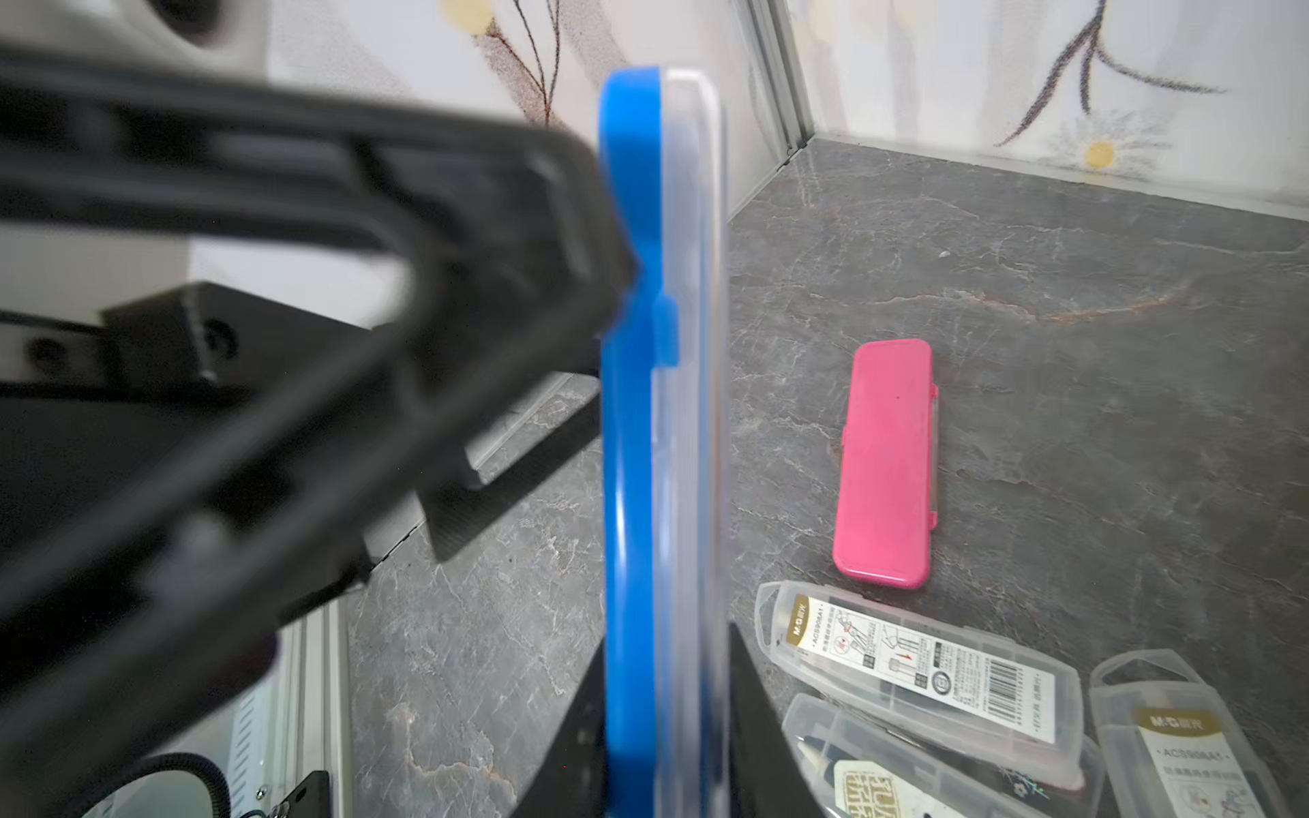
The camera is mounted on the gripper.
How far off is the barcode sticker near (x=992, y=688) from whoever took this picture? Use inches. Just the number. 7.6
How long is the pink case near (x=888, y=464), measured along its longest visible side? Use inches. Just the number. 6.1
Find the distance between the pink case near (x=888, y=464) and the camera. Use inches. Just the number. 11.4
